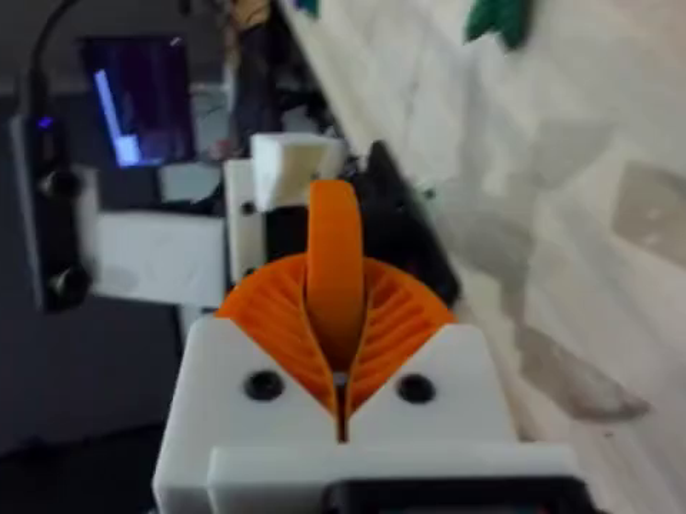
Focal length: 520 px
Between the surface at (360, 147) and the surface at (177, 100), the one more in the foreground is the surface at (360, 147).
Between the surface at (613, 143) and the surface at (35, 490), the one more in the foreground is the surface at (613, 143).
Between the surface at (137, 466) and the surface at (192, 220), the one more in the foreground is the surface at (192, 220).
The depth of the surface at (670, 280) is 260mm.
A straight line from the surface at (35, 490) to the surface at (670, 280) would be 1722mm long.
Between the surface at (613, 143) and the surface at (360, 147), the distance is 369mm.
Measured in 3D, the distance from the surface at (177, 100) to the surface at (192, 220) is 1946mm.
